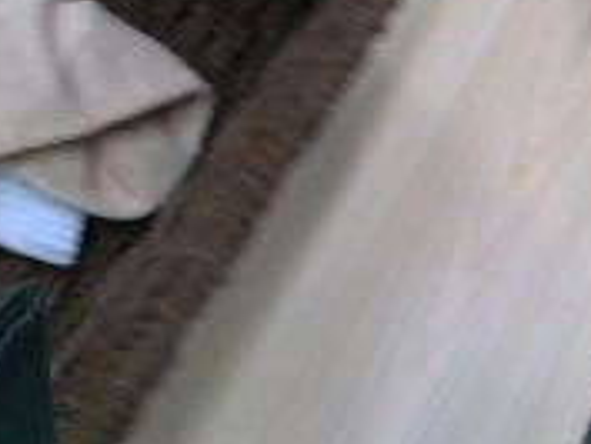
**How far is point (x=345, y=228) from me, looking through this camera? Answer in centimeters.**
Roughly 25.4 cm.

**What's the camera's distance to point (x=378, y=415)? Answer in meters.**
The depth is 0.242 m.

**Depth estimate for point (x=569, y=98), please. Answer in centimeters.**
Estimated at 29.9 cm.

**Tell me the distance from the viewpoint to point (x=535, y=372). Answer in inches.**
10.4 in from the camera.

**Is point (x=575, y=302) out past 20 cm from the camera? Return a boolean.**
True

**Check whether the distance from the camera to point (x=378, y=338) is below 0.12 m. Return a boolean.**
False

